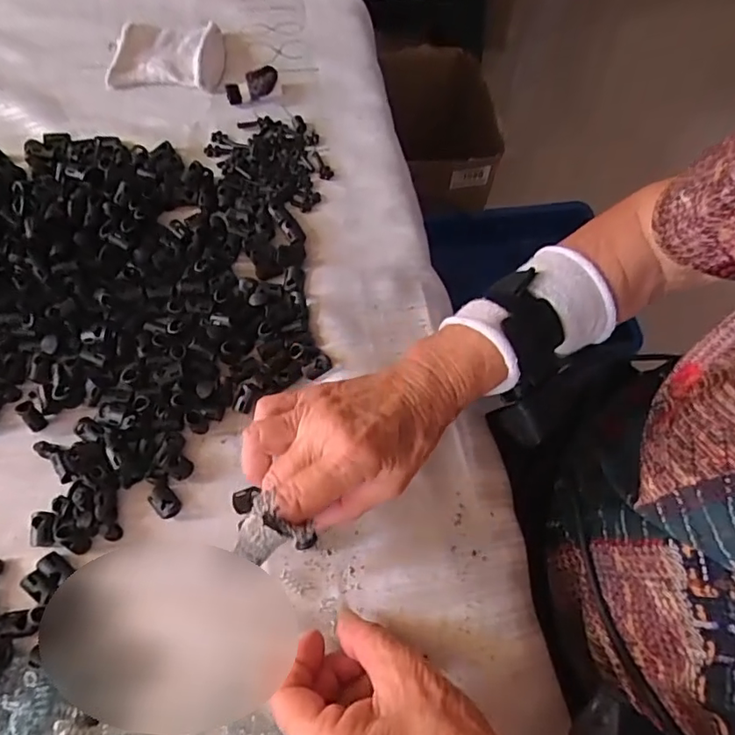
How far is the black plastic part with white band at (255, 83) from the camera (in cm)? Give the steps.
Endpoints: (226, 95), (278, 76)
Actual span ≈ 4.7 cm
Span in the image = √((278 - 226)² + (95 - 76)²) = 55 px
Focal length ≈ 540 px
Depth = focal length × actual span / span in the image = 540 × 4.7 / 55 = 46.1 cm
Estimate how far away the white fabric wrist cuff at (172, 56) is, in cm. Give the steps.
Endpoints: (113, 55), (225, 59)
Actual span ≈ 10.0 cm
Span in the image = √((225 - 113)² + (59 - 55)²) = 112 px
Depth = focal length × actual span / span in the image = 540 × 10.0 / 112 = 48.2 cm
